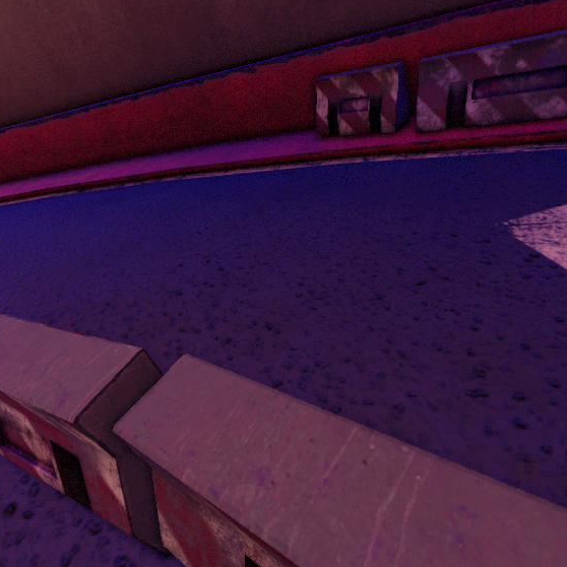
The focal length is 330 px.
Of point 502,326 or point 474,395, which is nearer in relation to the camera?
point 474,395

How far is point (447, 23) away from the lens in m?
5.01

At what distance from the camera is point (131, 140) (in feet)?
28.0

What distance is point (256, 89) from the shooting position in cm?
681

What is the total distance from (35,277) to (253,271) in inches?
121

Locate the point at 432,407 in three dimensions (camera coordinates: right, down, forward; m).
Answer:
(0.78, 0.66, 1.64)

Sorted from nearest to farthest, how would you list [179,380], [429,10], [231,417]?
[231,417] → [179,380] → [429,10]

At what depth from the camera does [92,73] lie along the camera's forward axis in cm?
840

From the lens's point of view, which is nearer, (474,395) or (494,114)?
(474,395)

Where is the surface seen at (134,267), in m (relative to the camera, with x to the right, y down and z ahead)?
(-1.70, -0.17, 3.83)

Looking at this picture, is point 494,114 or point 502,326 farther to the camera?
point 494,114

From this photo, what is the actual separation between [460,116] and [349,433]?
5377 millimetres

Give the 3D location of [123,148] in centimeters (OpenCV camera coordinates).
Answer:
(-410, -343, 876)

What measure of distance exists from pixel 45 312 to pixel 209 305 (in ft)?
6.31

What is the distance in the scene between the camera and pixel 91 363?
121cm

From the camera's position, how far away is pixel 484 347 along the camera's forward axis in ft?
6.10

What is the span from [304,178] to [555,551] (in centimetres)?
487

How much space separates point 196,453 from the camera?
2.67 feet

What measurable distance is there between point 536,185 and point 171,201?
16.3ft

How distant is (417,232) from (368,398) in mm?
1859

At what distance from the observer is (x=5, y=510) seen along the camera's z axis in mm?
1770

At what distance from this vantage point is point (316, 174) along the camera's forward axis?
4967mm

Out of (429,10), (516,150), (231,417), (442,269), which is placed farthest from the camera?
(429,10)
